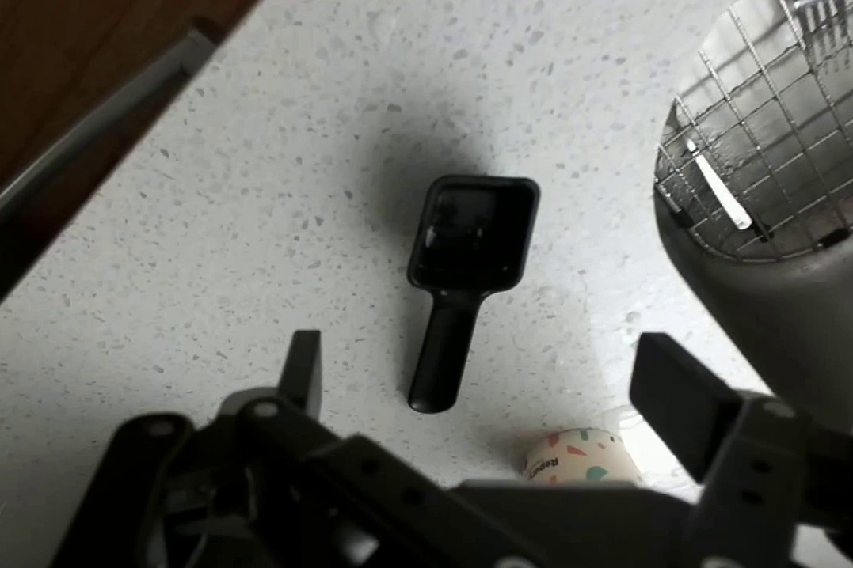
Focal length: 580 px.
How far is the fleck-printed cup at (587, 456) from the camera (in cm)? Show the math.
Actual size: about 5.4 cm
Edges: (525, 456), (630, 457)
Size in the image = sqrt((630 - 525)^2 + (457 - 456)^2) = 105 px
Depth = focal length * actual size / size in the image = 580 * 5.4 / 105 = 29.8 cm
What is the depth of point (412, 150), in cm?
21.6
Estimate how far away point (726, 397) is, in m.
0.12
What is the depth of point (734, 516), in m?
0.08
